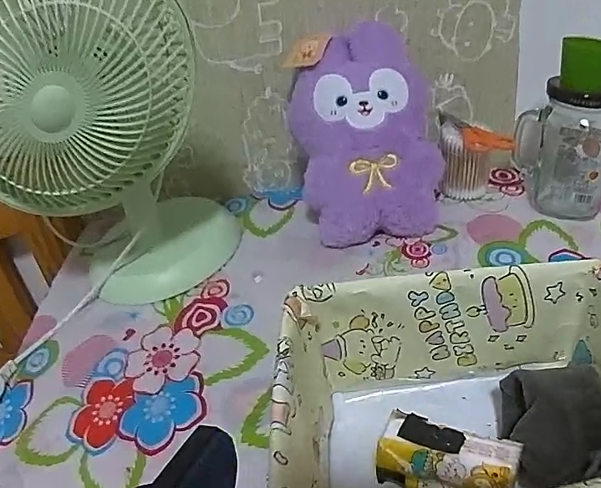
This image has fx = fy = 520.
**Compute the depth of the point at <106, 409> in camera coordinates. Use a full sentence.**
The point at <106, 409> is at a depth of 375 mm.

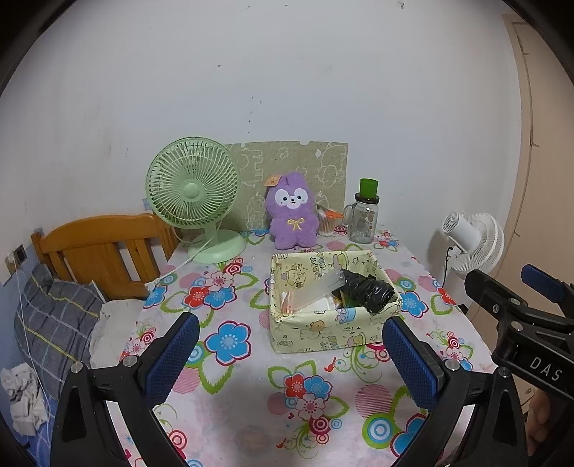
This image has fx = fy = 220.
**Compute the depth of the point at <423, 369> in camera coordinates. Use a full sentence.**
The point at <423, 369> is at a depth of 62 mm.

